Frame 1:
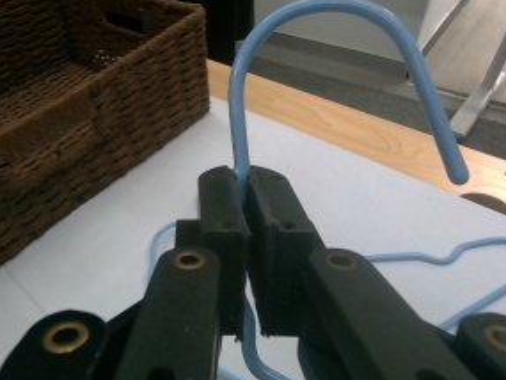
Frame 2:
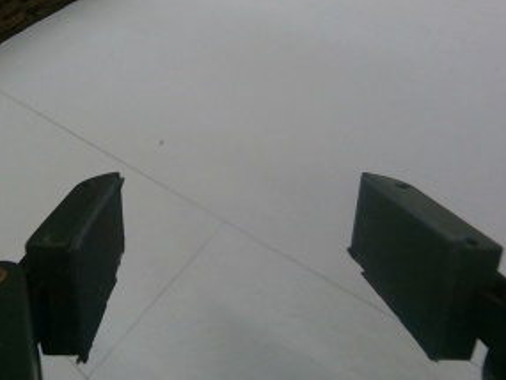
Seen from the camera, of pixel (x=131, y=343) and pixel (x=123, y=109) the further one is pixel (x=123, y=109).
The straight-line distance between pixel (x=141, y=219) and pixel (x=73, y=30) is 0.232 m.
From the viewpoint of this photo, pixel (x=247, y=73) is 0.274 m away.
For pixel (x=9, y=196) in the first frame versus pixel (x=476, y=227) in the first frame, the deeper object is pixel (x=476, y=227) in the first frame.
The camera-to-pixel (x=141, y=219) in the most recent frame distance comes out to 0.199 m.
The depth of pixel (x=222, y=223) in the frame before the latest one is 0.080 m.
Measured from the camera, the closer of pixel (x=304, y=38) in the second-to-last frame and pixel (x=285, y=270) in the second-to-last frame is pixel (x=285, y=270) in the second-to-last frame.
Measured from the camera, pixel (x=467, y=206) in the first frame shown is 0.354 m away.
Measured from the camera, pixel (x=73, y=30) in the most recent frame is 0.330 m away.
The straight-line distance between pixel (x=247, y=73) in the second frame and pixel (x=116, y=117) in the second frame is 0.097 m.
